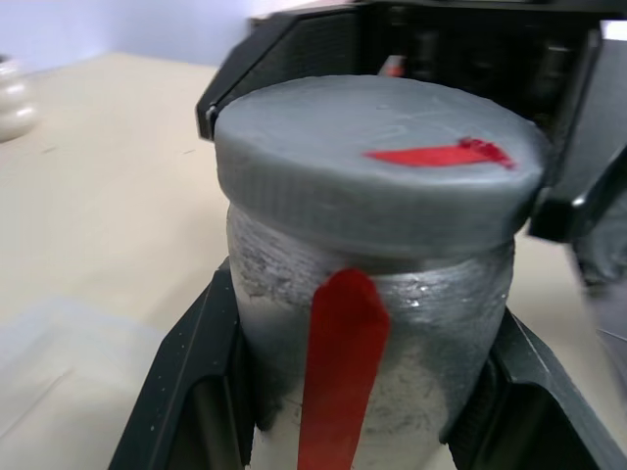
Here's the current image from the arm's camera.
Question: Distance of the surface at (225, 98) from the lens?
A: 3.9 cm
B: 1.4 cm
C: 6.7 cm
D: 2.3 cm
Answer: C

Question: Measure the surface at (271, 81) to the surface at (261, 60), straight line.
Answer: 0.4 cm.

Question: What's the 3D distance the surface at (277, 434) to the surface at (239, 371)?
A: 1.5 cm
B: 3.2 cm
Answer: A

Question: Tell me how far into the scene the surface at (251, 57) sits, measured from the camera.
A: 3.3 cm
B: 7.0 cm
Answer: B

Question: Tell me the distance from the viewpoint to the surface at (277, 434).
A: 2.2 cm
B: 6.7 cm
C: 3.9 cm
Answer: B

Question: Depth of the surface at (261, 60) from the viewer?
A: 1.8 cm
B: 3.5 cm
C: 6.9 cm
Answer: C

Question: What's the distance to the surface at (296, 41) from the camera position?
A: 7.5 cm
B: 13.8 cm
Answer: A

